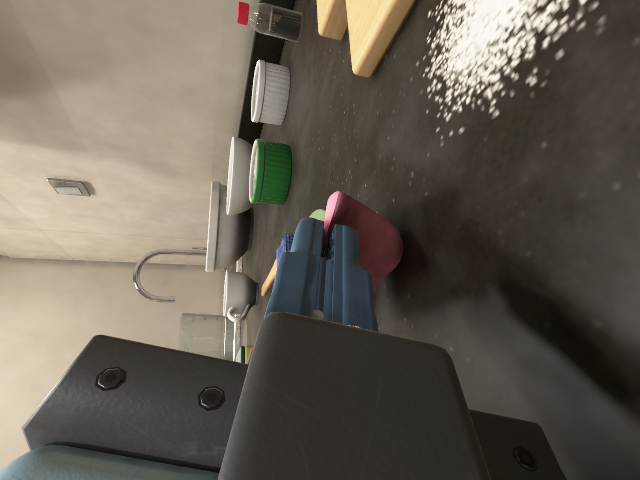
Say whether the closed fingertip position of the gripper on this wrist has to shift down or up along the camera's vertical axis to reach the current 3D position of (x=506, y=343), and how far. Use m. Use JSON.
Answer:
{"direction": "down", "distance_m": 0.032}

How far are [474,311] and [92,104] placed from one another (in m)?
0.84

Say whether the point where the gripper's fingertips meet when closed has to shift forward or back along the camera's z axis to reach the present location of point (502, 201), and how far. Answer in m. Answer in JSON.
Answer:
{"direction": "back", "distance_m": 0.030}

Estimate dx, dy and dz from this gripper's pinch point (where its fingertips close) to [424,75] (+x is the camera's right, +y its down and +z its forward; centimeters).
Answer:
(5.3, -8.8, 2.4)

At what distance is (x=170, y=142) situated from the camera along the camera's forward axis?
85.5 cm

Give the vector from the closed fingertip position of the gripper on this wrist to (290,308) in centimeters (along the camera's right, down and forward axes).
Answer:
(-0.9, 1.6, -5.8)

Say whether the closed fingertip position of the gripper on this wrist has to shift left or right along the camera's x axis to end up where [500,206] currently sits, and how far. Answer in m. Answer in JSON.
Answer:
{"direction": "right", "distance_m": 0.065}

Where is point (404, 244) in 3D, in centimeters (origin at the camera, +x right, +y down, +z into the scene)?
(4.6, 0.2, 19.1)

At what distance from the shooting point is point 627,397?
8.7cm

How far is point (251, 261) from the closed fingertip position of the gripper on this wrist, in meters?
0.70

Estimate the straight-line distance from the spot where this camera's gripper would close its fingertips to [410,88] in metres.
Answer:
0.11

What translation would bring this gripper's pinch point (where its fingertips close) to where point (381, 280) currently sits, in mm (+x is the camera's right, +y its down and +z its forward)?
(36, 21, 55)

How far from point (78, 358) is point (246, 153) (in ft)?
1.97

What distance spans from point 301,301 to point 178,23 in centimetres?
62.6

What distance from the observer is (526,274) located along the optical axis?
11.7 cm

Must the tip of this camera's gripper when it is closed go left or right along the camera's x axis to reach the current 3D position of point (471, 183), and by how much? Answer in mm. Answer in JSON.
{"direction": "right", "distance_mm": 61}

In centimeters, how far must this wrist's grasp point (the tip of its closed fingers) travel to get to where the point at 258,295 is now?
55.3

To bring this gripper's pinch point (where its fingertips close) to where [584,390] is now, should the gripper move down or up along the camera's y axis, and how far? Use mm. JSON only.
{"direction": "down", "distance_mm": 38}

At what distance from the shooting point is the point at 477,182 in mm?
141

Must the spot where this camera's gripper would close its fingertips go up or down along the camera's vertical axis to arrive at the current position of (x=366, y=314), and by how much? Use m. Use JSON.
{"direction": "down", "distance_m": 0.019}
